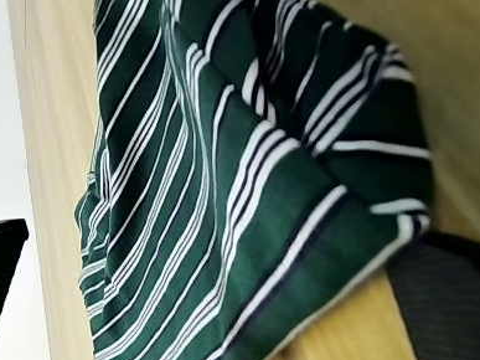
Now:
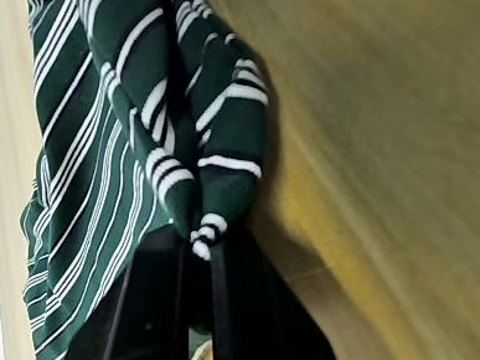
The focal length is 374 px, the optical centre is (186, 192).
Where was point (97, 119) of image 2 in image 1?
[157, 114]
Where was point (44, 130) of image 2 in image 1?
[106, 123]
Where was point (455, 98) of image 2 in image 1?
out of view
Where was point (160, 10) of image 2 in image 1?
out of view
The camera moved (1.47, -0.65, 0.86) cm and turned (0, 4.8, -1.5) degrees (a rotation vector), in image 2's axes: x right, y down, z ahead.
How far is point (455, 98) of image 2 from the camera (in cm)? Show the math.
Same point in image 1: out of view, so can't triangulate
Depth ≈ 6.5 cm
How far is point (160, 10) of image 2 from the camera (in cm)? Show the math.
Same point in image 1: out of view, so can't triangulate
Depth ≈ 10.4 cm
